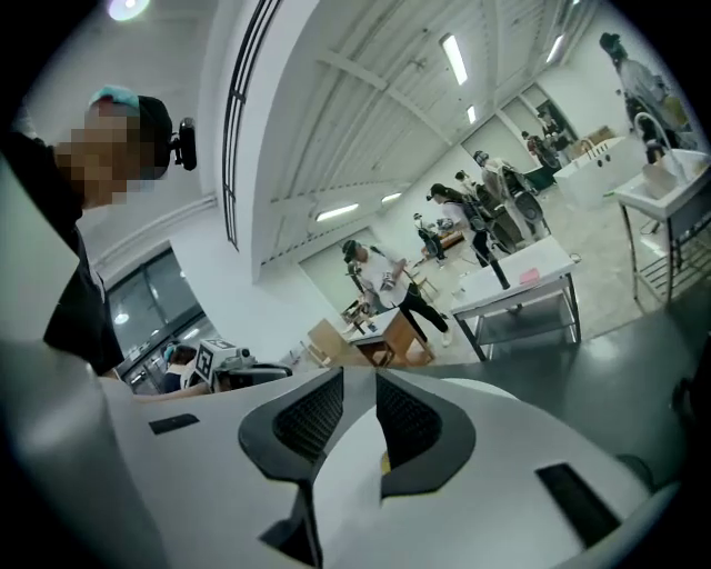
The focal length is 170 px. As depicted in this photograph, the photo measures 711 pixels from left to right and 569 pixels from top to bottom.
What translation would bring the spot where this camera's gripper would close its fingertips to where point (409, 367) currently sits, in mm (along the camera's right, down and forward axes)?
(500, 696, 1386)

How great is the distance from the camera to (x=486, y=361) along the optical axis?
0.936 meters

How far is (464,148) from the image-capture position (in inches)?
134.87

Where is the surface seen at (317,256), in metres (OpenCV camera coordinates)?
(-1.140, -0.924, 4.573)

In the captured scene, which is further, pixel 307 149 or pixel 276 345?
pixel 276 345

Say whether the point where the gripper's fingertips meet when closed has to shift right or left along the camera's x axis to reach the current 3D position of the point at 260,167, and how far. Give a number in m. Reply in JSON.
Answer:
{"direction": "left", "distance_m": 0.875}

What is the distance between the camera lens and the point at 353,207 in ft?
11.377

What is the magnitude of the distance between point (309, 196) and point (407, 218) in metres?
3.793

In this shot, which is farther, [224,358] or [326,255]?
[326,255]

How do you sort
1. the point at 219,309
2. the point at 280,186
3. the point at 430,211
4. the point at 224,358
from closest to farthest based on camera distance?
the point at 224,358 → the point at 280,186 → the point at 219,309 → the point at 430,211

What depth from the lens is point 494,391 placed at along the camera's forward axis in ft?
0.765

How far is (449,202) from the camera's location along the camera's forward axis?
1550mm

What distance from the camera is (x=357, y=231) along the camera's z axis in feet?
18.419

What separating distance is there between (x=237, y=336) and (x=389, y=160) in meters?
4.820

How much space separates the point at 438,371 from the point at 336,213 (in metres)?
3.144

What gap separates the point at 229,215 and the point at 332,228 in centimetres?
280.6

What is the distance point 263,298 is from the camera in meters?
3.337

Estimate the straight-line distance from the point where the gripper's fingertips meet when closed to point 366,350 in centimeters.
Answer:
191.5

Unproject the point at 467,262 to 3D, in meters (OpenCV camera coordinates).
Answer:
(2.298, -0.556, 3.158)

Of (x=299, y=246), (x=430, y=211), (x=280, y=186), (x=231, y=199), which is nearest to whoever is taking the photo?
(x=280, y=186)

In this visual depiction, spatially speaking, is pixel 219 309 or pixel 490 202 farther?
pixel 219 309

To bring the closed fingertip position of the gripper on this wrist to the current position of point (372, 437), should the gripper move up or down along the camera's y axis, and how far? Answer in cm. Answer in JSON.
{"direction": "down", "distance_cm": 32.7}

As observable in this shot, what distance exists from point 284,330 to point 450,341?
120.57 inches

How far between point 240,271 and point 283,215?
5.808 feet

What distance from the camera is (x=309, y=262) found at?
4367 millimetres

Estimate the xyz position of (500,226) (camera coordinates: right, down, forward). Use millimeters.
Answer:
(2118, -939, 1972)

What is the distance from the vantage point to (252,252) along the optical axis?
7.740 feet
